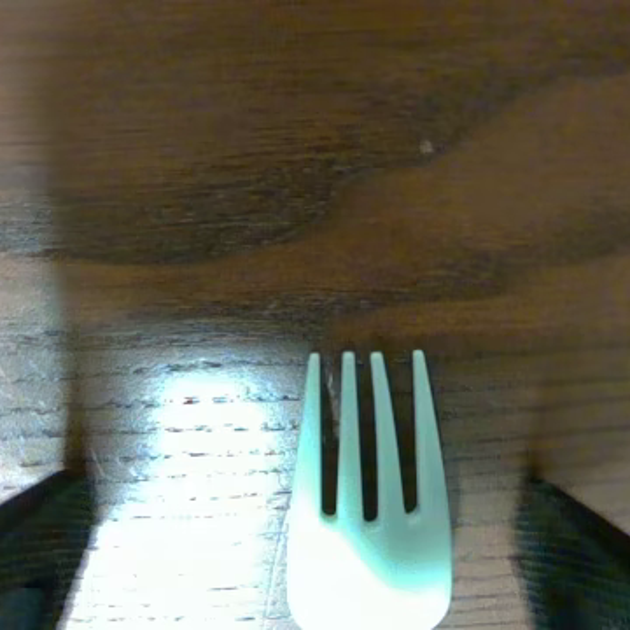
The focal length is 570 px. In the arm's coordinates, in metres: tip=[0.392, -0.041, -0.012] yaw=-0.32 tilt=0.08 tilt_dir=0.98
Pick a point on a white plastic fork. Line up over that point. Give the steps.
White plastic fork: at (368, 571)
Going straight down, the gripper lands at: (298, 521)
Gap right in the picture: about 0.011 m
Gap up in the picture: about -0.002 m
Picture right, in the arm's axes = (cos(yaw), sin(yaw)) = (cos(-0.32), sin(-0.32)) = (0.949, -0.315)
Picture up, in the arm's axes = (-sin(yaw), cos(yaw)) = (0.315, 0.949)
Move = gap right * picture right + gap up * picture up = 0.011 * (0.949, -0.315) + (-0.002) * (0.315, 0.949) = (0.010, -0.005) m
New position = tip + move = (0.392, -0.041) + (0.010, -0.005) = (0.402, -0.046) m
Length of the move = sqrt(0.010^2 + (-0.005)^2) = 0.011 m
Lined up to begin with (within 0.02 m)? 0.011 < 0.02, so yes
